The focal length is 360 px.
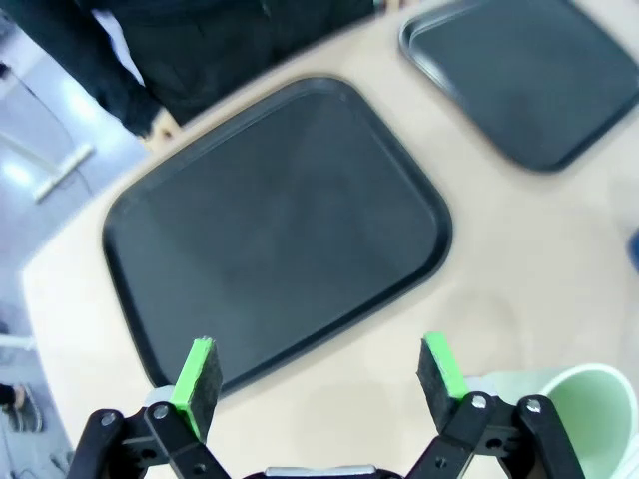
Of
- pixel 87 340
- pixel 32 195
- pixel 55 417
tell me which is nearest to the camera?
pixel 87 340

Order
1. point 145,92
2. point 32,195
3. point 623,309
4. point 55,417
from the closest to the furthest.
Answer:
1. point 623,309
2. point 145,92
3. point 55,417
4. point 32,195

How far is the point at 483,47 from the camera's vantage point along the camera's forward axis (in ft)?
1.254

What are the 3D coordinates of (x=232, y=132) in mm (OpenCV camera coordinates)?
(-102, -134, 402)

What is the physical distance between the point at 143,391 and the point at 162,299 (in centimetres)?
10.7

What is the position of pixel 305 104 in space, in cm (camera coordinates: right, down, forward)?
(-1.6, -16.4, 39.6)

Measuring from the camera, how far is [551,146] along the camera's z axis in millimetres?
338

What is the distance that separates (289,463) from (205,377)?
0.250 meters

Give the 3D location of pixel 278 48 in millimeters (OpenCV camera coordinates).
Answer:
(-53, -258, 422)

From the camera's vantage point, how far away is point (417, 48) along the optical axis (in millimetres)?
393

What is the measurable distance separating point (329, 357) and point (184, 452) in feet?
0.852

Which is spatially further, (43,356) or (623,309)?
(43,356)

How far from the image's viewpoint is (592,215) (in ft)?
1.033

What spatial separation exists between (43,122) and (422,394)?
2584 mm

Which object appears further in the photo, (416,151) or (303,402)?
(416,151)

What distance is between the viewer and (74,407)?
350 mm

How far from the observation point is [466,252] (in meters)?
0.330

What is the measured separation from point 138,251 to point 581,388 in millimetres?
436

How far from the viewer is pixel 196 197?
0.388 metres

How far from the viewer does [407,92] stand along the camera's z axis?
0.382m

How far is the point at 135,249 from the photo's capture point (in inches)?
15.14

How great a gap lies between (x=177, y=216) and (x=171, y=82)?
19.5 centimetres

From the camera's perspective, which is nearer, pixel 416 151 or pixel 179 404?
pixel 179 404
